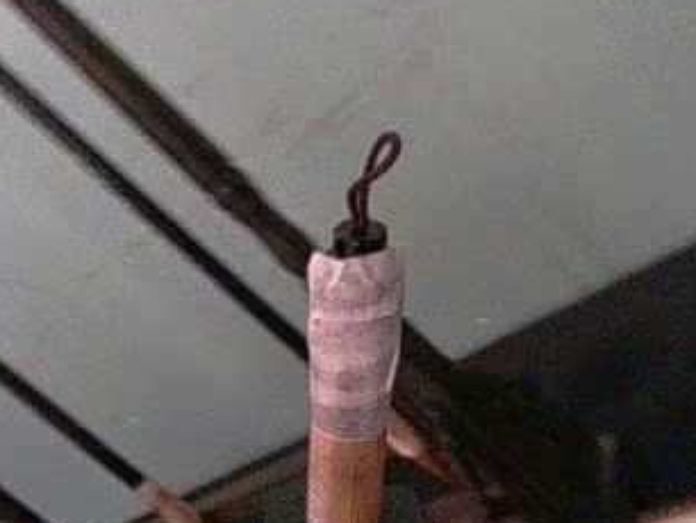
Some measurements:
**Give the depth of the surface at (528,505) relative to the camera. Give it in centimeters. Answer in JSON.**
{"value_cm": 30.1}

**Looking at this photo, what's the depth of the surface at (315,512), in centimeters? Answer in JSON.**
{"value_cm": 14.7}

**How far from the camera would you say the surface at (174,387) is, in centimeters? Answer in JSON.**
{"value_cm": 62.7}

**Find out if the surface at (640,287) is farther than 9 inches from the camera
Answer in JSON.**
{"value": true}

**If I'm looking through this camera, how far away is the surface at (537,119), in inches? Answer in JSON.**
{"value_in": 16.6}

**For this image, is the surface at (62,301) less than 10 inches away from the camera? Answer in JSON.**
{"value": false}

